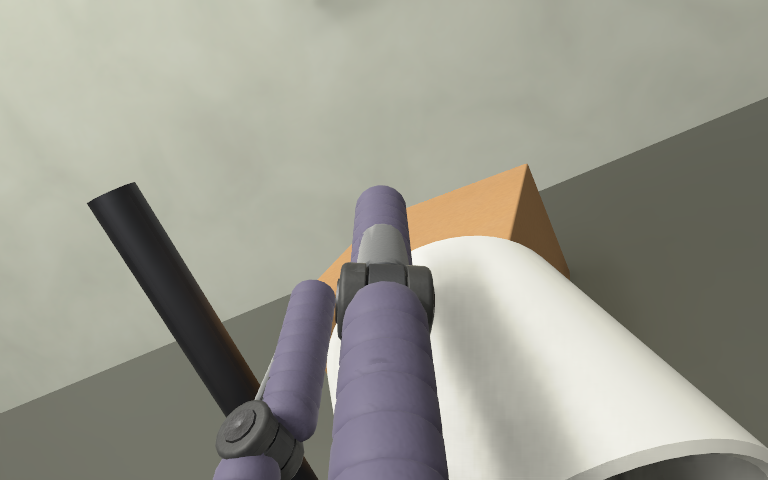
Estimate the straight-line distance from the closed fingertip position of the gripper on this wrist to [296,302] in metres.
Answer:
0.02

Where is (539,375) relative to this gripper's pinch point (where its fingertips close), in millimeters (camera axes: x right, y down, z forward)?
(35, 13, -33)

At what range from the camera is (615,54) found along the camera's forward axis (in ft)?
4.49

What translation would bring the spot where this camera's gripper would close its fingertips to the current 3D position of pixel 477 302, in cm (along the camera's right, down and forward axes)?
(2.7, 0.1, -0.8)

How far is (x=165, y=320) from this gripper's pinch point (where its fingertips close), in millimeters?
190

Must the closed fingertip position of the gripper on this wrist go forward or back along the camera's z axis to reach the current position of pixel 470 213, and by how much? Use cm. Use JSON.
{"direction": "forward", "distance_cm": 29.3}

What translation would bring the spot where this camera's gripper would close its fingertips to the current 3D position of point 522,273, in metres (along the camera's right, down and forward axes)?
(0.043, -0.006, 0.005)

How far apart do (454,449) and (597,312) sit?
0.06 meters

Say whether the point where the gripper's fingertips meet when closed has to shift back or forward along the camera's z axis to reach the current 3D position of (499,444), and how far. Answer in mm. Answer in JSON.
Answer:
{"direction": "back", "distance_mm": 42}

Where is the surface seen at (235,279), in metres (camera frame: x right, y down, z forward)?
(-0.560, 0.149, 1.745)

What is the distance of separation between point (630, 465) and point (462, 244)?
0.268 ft

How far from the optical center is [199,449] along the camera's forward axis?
548 mm

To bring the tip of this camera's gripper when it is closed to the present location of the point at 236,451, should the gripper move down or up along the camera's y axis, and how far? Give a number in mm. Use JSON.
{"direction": "down", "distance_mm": 28}

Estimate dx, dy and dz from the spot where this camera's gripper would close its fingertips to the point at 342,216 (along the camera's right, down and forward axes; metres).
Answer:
(-0.143, -0.098, 1.489)

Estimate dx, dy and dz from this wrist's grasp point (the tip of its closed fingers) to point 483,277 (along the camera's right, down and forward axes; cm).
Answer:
(3.1, -0.5, 0.2)

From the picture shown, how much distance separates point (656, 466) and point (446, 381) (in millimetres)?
86

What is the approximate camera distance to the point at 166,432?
24.98 inches

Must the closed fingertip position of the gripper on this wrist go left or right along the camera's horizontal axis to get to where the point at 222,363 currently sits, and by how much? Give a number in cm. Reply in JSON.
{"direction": "left", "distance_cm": 9.5}

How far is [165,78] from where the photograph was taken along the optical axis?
153.8cm

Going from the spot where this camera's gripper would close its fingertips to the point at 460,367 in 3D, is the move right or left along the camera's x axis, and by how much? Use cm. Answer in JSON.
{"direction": "right", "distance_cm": 2.0}
